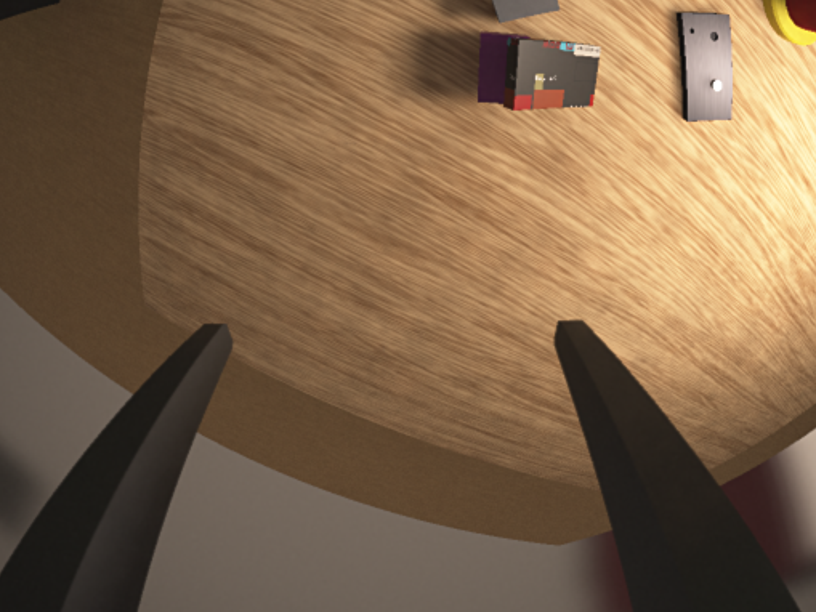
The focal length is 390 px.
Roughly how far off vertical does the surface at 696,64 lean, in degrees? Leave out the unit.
90
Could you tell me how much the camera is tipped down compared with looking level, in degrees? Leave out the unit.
45
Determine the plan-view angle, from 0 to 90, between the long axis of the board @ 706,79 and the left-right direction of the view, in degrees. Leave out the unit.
73
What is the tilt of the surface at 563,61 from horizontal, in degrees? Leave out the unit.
34
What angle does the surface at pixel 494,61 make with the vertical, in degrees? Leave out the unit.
90
